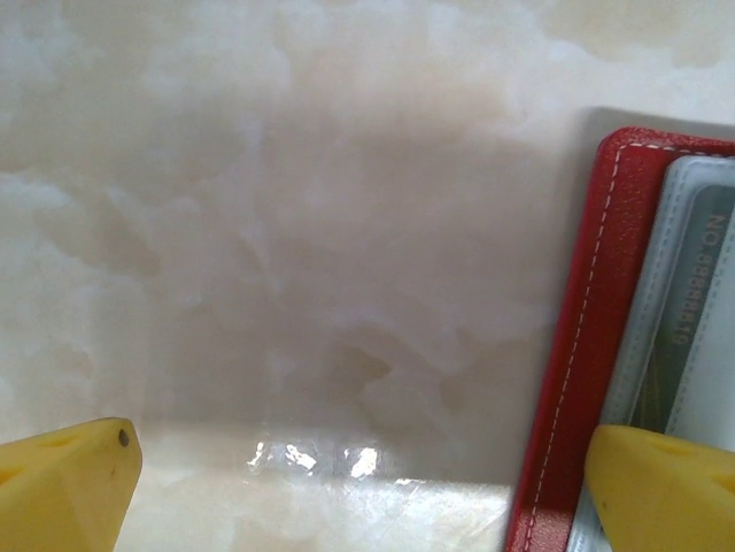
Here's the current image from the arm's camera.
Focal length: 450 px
Checking: how far is the spot at 457,60 from my camera right now?
Options: 154 mm | 91 mm
91 mm

For this image, is the spot at 343,115 less than 60 mm away from the camera?
Options: Yes | No
No

Please verify whether the lens is less than 200 mm from the spot at 125,434.
Options: Yes | No
Yes

i need the depth for the spot at 453,205
Options: 63 mm | 41 mm | 27 mm | 95 mm
95 mm

In three-dimensional space, how far apart are the spot at 677,240 and the spot at 343,115?
Options: 24 mm | 40 mm | 69 mm
69 mm

Are the camera and the spot at 551,445 separated by more than 200 mm?
Options: No | Yes
No

Distance of the spot at 677,240 from the lens?
Options: 85 mm | 27 mm | 48 mm | 150 mm
85 mm

